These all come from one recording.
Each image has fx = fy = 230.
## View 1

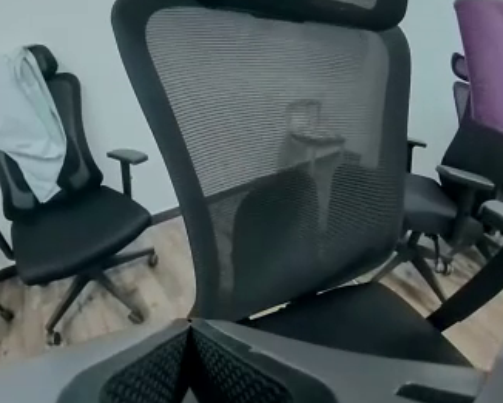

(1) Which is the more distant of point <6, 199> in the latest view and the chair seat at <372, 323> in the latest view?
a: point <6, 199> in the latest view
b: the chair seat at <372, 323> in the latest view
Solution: a
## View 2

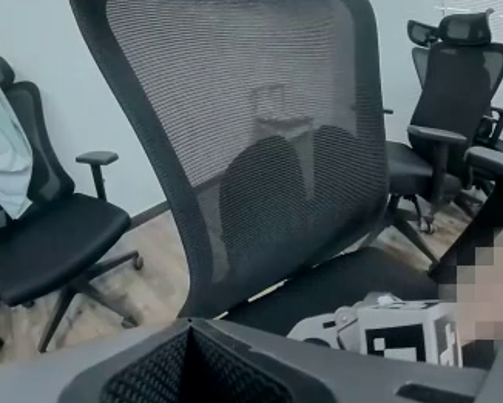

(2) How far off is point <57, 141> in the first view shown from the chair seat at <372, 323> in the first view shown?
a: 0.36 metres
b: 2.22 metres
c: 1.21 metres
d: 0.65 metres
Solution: c
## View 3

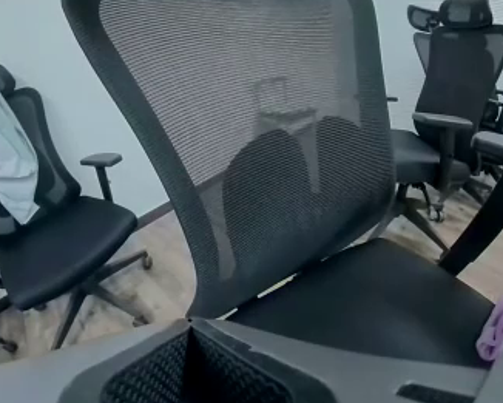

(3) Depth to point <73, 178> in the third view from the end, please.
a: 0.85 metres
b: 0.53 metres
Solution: a
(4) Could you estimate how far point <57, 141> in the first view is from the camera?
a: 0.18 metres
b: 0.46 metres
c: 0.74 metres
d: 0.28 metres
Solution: c
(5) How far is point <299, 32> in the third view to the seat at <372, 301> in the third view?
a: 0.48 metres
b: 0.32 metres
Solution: a
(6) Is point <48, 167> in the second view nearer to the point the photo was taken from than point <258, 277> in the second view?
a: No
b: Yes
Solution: a
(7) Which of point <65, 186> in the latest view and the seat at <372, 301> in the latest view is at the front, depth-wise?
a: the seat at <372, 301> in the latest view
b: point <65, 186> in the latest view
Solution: a
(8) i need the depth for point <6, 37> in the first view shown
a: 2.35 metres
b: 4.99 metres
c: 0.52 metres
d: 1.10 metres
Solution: c
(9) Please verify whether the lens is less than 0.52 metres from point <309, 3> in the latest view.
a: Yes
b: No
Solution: a
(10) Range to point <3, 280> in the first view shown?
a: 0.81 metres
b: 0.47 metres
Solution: a
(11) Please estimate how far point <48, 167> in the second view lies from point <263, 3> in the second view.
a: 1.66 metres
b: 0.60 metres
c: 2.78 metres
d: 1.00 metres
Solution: d
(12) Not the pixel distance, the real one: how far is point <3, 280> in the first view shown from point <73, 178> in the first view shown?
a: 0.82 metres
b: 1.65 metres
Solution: a
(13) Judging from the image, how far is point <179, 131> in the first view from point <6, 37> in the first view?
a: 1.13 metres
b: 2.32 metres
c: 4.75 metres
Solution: a
